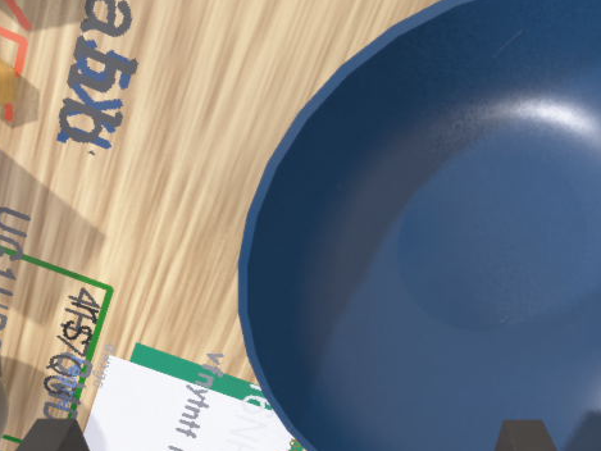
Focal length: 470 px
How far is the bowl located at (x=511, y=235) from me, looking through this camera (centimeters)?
Somewhere near 18.3 centimeters.
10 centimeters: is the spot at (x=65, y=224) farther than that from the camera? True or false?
true
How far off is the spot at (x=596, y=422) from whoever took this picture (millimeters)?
I'd estimate 183 millimeters.
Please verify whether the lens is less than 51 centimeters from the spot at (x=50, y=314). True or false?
true
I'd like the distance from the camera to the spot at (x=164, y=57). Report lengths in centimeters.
About 17.4 centimeters from the camera.
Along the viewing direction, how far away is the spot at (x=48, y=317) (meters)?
It's about 0.214 meters away.
